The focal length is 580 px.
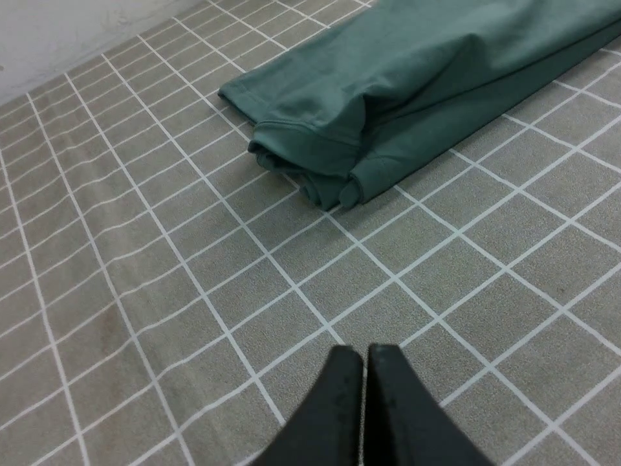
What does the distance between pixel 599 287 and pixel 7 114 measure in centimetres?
65.8

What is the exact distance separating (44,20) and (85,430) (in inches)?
21.35

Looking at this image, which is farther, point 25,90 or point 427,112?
point 25,90

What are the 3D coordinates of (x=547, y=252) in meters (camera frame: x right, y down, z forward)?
(0.133, 0.011, 0.320)

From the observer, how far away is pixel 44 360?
0.387 meters

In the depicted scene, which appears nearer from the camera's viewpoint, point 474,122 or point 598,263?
point 598,263

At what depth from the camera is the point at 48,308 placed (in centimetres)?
42.3

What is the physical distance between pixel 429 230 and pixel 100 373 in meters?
0.219

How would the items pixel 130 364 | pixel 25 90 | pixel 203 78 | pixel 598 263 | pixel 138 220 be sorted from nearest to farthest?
pixel 598 263 < pixel 130 364 < pixel 138 220 < pixel 203 78 < pixel 25 90

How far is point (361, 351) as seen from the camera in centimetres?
29.8

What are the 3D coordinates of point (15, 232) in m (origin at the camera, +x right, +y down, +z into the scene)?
(-0.245, -0.001, 0.509)

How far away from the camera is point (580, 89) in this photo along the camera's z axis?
41.0 cm

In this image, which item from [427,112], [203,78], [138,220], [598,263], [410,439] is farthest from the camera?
[203,78]

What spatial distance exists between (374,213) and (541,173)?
0.360ft

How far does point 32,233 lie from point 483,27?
15.39 inches

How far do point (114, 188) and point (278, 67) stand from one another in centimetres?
18.4

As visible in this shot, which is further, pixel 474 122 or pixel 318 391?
pixel 474 122

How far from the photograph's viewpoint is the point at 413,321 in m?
0.316

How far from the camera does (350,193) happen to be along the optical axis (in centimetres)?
38.9

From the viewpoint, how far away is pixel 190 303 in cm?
38.2

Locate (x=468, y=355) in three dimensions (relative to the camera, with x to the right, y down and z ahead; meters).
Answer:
(0.080, 0.062, 0.291)

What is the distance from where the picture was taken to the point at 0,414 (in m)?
0.366

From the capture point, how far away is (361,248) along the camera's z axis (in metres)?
0.368
